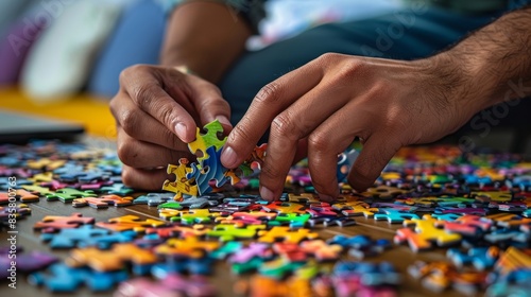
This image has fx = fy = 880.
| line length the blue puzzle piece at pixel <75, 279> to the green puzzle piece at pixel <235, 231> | 10 centimeters |
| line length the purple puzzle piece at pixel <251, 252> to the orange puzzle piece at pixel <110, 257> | 7 centimeters |
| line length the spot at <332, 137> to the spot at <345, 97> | 3 centimeters |
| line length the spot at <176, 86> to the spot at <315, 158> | 14 centimeters |
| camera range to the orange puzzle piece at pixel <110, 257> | 42 centimeters |
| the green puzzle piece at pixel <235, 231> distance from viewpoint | 47 centimeters |
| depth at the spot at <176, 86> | 61 centimeters |
